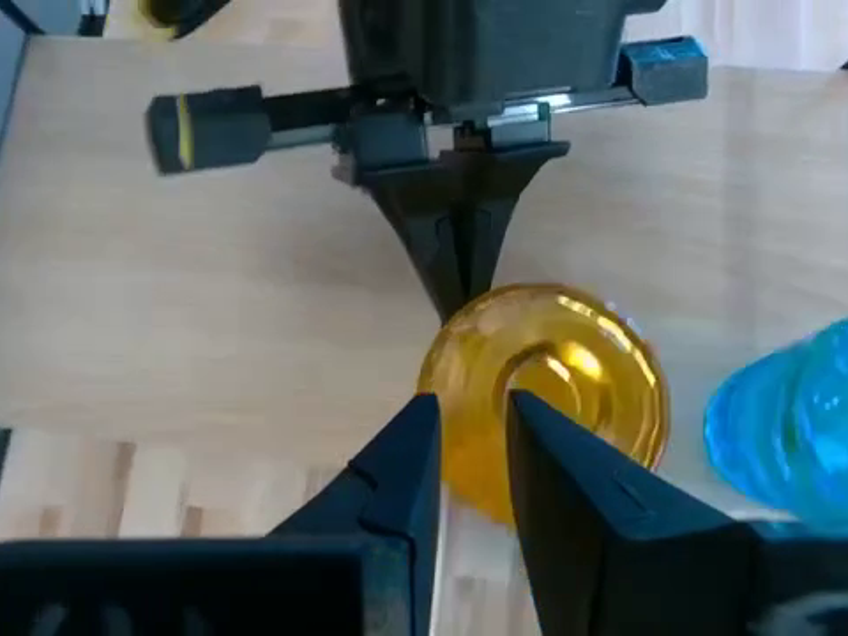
How far are the gripper fingertips from the blue vase @ (836, 421)? No need to be exact. Don't use digits. Twelve centimetres.
